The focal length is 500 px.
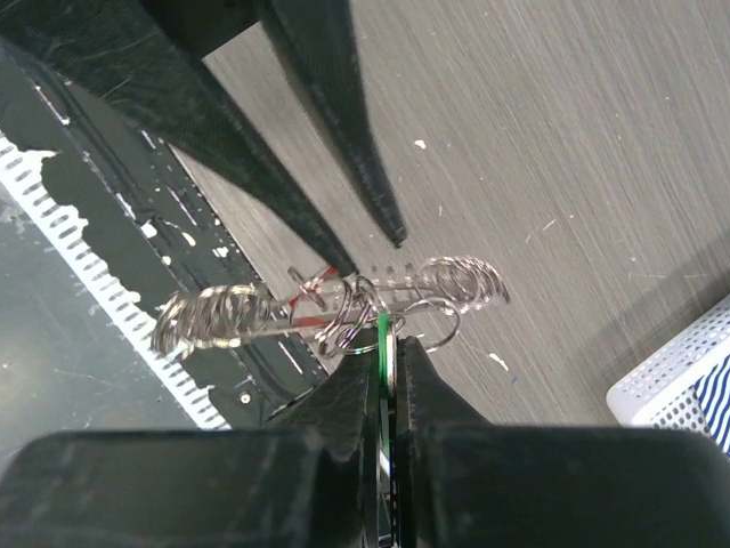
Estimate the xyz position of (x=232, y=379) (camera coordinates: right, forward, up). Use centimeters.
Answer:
(-12.5, 47.6, -10.0)

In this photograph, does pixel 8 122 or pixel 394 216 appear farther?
pixel 8 122

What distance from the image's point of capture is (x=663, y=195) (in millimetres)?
493

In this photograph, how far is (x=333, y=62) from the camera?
0.109m

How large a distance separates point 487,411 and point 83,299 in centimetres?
40.2

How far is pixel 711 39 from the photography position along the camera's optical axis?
1.541ft

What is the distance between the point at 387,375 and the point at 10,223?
1.478ft

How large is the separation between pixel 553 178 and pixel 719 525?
492mm

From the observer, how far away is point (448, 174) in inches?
18.37

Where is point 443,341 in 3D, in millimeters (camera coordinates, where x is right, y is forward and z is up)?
(79, 486, -67)

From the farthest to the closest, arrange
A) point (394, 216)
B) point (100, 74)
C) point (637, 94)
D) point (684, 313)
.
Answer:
1. point (684, 313)
2. point (637, 94)
3. point (394, 216)
4. point (100, 74)

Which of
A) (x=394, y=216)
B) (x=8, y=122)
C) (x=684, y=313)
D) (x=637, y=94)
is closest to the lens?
(x=394, y=216)

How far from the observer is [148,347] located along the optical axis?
463 mm

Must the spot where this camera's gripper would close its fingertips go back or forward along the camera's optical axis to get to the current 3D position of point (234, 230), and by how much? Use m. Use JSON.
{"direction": "forward", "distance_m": 0.306}

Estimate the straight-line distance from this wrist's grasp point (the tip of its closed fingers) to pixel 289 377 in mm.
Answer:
353

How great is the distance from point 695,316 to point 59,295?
639 millimetres

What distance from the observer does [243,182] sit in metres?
0.119

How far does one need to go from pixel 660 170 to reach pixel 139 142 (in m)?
0.500

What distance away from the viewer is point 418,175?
464 mm

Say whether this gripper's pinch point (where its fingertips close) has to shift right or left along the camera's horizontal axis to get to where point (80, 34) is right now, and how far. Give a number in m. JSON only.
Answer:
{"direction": "left", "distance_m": 0.056}

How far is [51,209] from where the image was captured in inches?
17.11

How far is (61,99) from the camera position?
42.1 centimetres

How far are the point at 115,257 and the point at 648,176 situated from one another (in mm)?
519

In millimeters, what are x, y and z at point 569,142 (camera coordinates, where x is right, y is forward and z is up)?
(203, 473, 130)

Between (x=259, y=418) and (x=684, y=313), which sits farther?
(x=684, y=313)

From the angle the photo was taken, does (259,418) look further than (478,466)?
Yes

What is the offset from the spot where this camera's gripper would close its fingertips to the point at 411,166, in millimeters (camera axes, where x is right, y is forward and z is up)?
(36, 313, 121)
